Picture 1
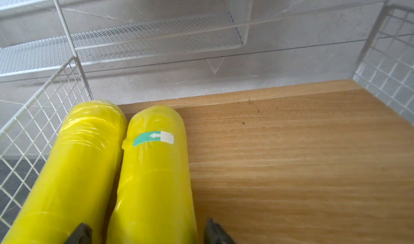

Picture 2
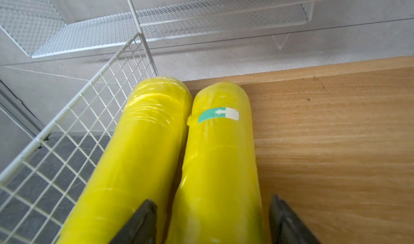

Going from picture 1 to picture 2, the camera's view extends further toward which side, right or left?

left

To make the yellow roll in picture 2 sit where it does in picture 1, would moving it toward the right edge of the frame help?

no

